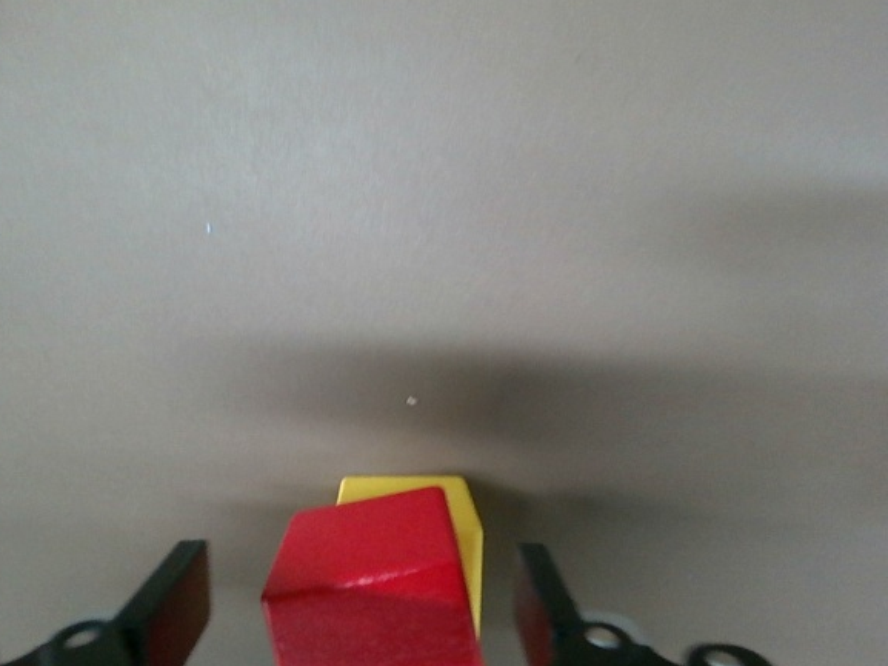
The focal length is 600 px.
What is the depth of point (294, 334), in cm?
23.4
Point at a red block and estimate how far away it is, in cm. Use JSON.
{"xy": [367, 606], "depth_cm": 15.3}
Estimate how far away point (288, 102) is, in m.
0.22
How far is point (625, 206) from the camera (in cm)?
22.9
